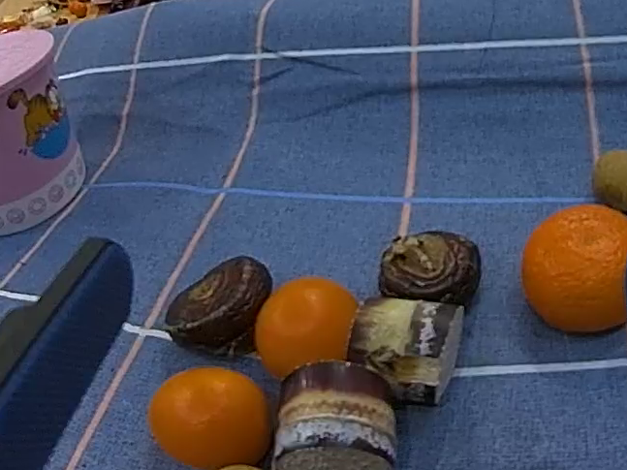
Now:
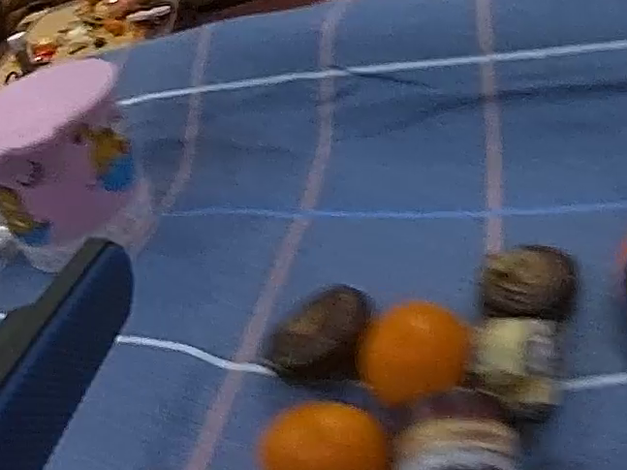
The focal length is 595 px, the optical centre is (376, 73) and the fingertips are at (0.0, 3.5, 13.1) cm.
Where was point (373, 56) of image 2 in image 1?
[306, 42]
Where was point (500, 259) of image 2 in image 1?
[404, 242]
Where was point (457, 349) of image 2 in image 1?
[344, 324]
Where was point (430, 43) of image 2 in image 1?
[364, 31]
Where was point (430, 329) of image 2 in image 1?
[319, 302]
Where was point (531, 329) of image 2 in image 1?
[421, 311]
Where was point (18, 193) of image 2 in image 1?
out of view
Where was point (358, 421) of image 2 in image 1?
[245, 389]
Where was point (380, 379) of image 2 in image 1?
[267, 349]
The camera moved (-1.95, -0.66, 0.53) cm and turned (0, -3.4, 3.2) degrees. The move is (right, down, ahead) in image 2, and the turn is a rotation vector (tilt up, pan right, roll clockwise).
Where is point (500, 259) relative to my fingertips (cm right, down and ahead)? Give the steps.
Same point in image 1: (404, 242)
Lens distortion: too large to triangulate
Estimated depth ≈ 20.5 cm
Right of the camera ≈ 4.5 cm
Down from the camera ≈ 6.7 cm
Offset = (right, down, depth) - fingertips = (4.5, 6.7, 20.5) - (0.0, 3.5, 13.1) = (4.5, 3.2, 7.4) cm
Would the fingertips close on that exact spot? no
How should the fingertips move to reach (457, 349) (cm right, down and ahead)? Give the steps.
Same point in image 1: (344, 324)
Lens distortion: too large to triangulate
Estimated depth ≈ 16.8 cm
Right of the camera ≈ 2.5 cm
Down from the camera ≈ 8.5 cm
Offset = (right, down, depth) - fingertips = (2.5, 8.5, 16.8) - (0.0, 3.5, 13.1) = (2.5, 5.0, 3.7) cm
Would the fingertips close on that exact spot? no
